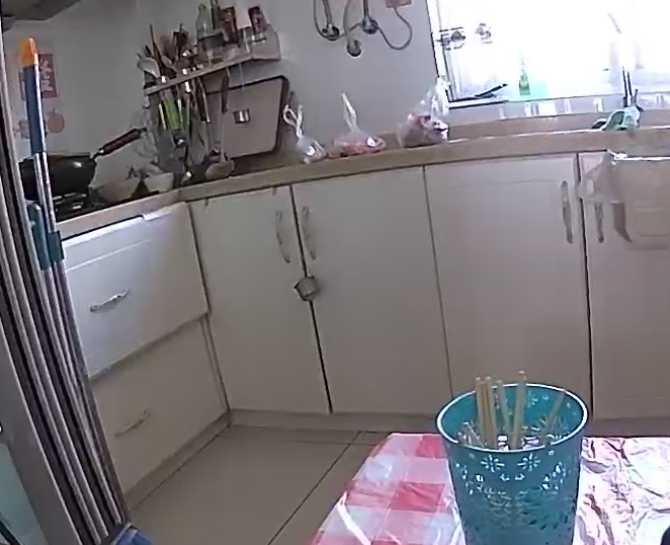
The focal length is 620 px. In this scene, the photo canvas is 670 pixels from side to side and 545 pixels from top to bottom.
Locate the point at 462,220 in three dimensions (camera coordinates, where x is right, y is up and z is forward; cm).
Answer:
(30.5, 12.9, 148.9)

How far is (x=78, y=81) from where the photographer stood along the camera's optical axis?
210.2cm

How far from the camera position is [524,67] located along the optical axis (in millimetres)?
1886

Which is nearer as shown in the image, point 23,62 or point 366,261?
point 23,62

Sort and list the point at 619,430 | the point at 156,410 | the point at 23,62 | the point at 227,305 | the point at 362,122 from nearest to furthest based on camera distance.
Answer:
the point at 23,62
the point at 619,430
the point at 156,410
the point at 227,305
the point at 362,122

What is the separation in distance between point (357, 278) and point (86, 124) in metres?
1.252

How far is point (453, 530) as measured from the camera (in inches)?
23.77

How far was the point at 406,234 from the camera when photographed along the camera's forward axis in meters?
1.558

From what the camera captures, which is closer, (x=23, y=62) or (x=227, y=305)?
(x=23, y=62)

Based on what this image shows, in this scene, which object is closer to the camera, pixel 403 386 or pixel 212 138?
pixel 403 386

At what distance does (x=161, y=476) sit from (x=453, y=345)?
89.6cm

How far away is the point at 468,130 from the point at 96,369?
1.305 m

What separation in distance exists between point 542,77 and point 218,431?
1.535 meters

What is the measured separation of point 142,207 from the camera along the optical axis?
5.343 ft

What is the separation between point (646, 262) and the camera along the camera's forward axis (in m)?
1.307

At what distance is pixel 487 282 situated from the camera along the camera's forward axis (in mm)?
1498

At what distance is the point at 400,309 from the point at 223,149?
3.092 ft

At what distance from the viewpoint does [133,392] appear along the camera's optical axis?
156.9 cm

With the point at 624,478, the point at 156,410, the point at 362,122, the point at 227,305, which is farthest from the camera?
the point at 362,122

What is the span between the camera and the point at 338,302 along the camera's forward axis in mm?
1687

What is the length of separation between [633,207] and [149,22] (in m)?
1.920

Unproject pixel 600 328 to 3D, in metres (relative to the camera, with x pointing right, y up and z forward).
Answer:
(0.636, -0.126, 1.395)

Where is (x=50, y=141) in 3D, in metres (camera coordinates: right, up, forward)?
(-1.006, 0.481, 2.003)
